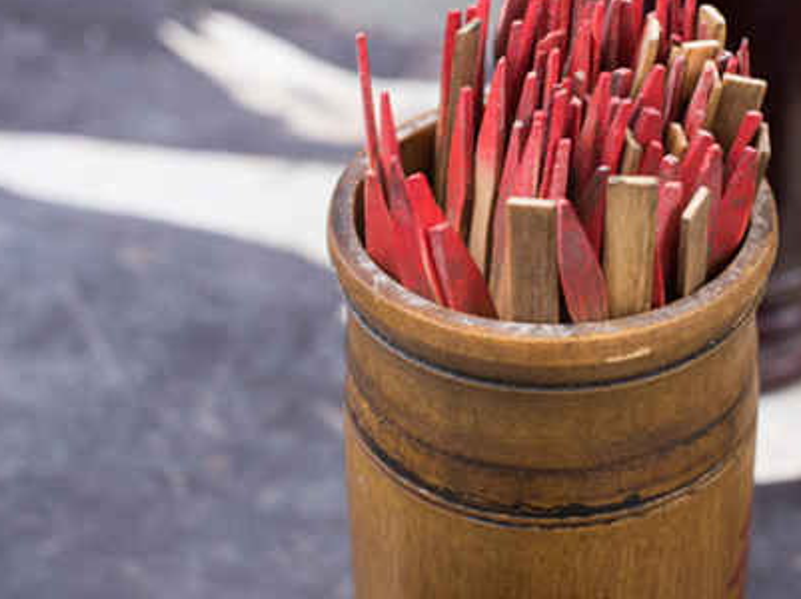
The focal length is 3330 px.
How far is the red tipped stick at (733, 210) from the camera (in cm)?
64.5
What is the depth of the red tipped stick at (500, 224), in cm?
64.2
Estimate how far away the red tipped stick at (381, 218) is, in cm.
64.4
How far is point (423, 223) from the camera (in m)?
0.64
